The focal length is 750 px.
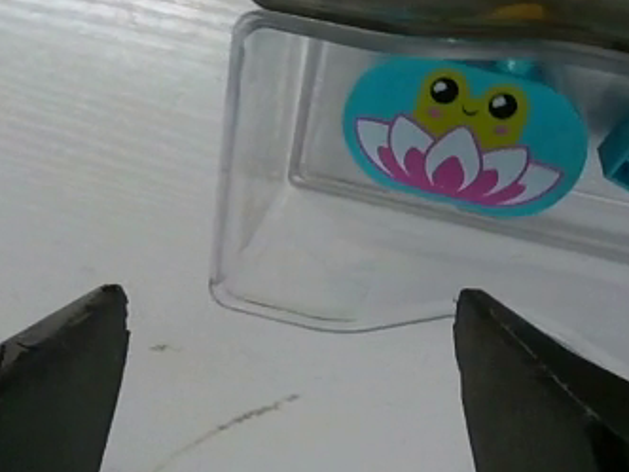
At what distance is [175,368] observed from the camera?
0.304 metres

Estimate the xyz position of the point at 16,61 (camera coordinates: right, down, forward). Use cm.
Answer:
(-10.0, -5.9, 24.7)

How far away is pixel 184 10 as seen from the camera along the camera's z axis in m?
0.227

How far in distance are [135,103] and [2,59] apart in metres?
0.048

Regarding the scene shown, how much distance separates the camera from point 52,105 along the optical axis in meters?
0.253

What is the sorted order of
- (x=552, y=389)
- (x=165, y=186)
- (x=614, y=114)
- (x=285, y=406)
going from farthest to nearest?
(x=285, y=406) > (x=165, y=186) > (x=614, y=114) > (x=552, y=389)

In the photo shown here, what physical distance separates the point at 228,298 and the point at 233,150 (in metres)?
0.043

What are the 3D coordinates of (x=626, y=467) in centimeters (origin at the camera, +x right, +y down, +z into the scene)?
(2.9, 2.2, 7.0)

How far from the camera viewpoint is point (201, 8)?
22.5 cm

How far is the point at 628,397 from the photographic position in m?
0.091

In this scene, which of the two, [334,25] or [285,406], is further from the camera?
[285,406]

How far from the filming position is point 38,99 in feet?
0.829

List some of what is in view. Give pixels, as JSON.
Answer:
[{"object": "clear plastic box", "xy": [321, 272]}]

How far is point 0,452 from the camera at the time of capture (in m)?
0.095

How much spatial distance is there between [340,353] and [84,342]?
0.541ft

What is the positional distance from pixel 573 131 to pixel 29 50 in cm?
17.4

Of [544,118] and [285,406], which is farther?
[285,406]

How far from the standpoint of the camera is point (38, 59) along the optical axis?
0.245 metres
